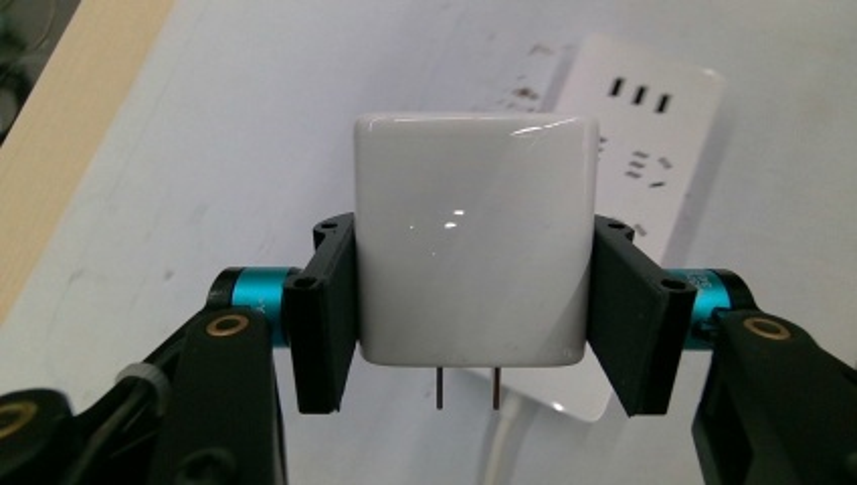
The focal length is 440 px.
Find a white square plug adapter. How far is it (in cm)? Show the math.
Position in the image: (478, 180)
Opposite edges: (477, 114), (477, 366)
Apparent span = 366 − 114 = 252 px
Physical span ≈ 5.2 cm
Depth = focal length × physical span ÷ apparent span = 440 × 5.2 ÷ 252 = 9.1 cm
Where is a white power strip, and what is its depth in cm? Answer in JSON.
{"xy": [649, 95], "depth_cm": 25.9}
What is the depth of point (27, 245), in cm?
30.1
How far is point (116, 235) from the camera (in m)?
0.30
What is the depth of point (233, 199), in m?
0.30
